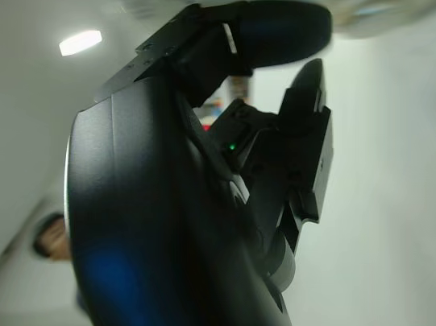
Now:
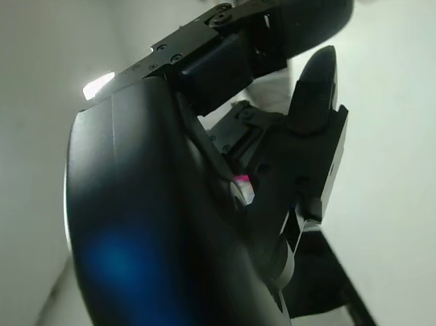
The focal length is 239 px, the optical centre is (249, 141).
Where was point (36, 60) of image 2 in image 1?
out of view
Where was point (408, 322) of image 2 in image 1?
out of view
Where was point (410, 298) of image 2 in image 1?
out of view
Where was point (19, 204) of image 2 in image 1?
out of view
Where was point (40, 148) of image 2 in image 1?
out of view
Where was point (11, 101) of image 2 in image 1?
out of view
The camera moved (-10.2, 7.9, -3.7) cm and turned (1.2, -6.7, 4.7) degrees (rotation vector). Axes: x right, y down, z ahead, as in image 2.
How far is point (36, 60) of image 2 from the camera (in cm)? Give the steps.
In image 1: out of view, so can't triangulate
Estimated depth ≈ 266.7 cm
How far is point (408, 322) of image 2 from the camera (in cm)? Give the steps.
In image 1: out of view, so can't triangulate
Estimated depth ≈ 39.1 cm
